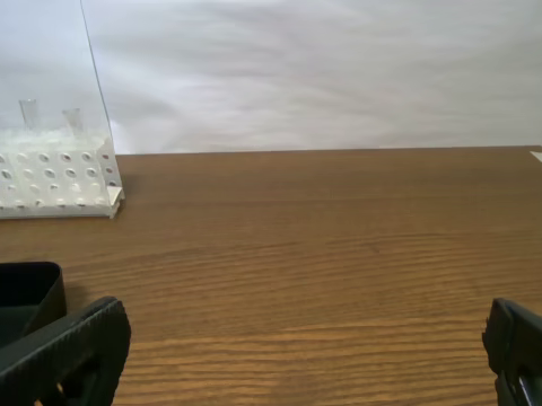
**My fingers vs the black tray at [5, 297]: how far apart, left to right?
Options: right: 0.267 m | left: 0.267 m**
left: 0.267 m

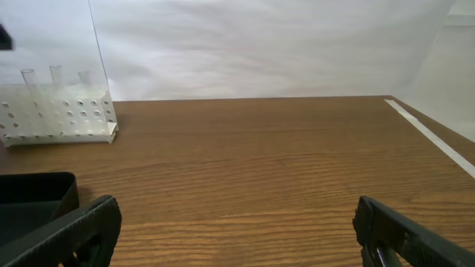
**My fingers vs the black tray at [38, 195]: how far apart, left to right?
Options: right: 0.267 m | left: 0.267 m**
left: 0.267 m

